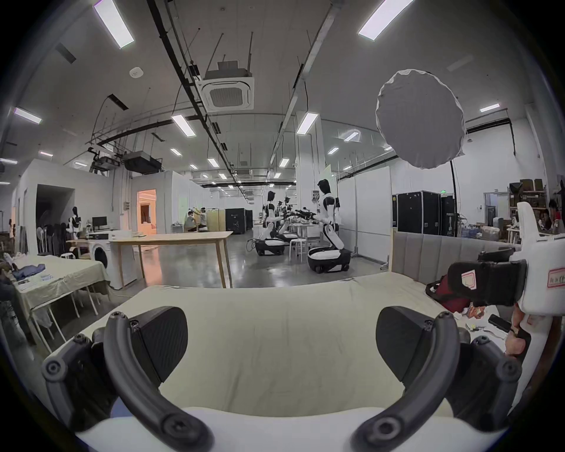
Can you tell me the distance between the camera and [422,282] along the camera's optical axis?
83.9cm

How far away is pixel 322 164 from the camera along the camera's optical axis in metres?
5.97

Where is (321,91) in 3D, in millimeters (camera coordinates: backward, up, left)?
(-4151, 4381, -1251)

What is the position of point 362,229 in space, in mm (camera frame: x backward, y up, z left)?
(-3219, -57, -1650)

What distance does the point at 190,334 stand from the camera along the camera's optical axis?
55.7cm

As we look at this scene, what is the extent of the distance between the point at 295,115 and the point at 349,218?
15.850ft

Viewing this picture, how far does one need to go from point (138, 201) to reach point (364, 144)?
1132.4cm

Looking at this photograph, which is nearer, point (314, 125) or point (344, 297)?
point (344, 297)

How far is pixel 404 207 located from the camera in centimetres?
362.9

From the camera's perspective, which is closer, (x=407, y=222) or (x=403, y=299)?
(x=403, y=299)

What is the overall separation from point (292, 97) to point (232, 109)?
1856 millimetres

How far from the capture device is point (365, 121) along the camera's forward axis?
5.75m

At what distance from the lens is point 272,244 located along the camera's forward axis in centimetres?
383.0

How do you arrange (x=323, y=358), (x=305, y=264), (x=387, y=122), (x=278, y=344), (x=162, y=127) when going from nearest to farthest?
(x=323, y=358), (x=278, y=344), (x=387, y=122), (x=305, y=264), (x=162, y=127)

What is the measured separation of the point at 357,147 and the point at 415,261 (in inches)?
351.32

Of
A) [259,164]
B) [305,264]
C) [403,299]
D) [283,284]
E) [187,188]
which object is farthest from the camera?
[259,164]

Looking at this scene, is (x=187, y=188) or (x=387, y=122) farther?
(x=187, y=188)

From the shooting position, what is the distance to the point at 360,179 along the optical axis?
3178mm

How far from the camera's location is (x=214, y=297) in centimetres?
93.6

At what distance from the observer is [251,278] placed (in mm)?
2530

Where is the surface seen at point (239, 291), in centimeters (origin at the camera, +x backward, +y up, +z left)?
(-104.5, -43.7, 28.9)

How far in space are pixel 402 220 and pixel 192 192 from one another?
855.6 cm

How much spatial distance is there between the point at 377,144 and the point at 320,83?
5141 mm
